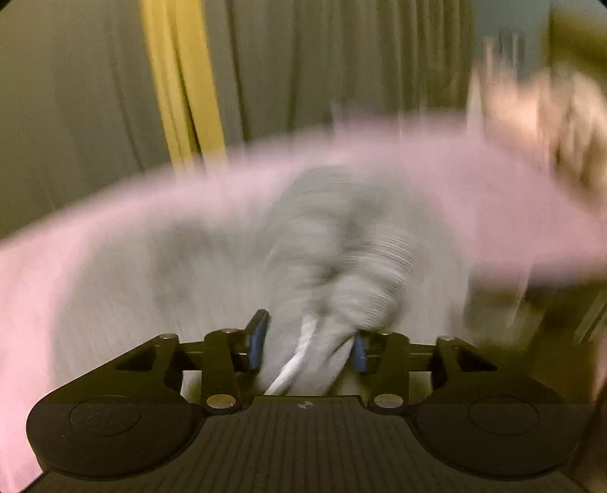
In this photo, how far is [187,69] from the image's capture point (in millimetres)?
879

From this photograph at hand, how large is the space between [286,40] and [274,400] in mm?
1247

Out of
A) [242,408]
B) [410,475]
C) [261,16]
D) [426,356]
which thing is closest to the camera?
[410,475]

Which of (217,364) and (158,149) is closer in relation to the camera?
(217,364)

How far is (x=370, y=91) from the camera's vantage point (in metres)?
1.19

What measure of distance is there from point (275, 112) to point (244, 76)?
0.714ft

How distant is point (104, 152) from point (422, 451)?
4.249 feet

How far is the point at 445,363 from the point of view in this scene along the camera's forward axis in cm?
7.3

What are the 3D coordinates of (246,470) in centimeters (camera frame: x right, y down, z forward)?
(-1.1, 4.1, 4.0)

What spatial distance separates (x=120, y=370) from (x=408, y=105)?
157.5 cm

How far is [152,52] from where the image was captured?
775 millimetres

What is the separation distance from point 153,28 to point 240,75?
42.8 centimetres

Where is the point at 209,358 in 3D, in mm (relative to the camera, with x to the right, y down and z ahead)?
(-30, 34, 82)

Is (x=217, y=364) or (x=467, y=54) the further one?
(x=467, y=54)

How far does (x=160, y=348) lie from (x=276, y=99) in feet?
3.98

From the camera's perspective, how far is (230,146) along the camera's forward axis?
1.13m

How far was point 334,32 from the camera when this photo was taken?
95.4 cm

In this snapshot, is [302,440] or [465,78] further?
[465,78]

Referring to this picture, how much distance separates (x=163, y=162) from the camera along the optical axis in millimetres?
1055

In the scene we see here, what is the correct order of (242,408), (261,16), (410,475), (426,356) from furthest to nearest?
1. (261,16)
2. (426,356)
3. (242,408)
4. (410,475)

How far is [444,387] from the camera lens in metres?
0.06

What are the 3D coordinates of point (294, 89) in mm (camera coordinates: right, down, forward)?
(-41, -695, 1084)

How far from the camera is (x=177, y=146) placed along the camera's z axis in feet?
3.42
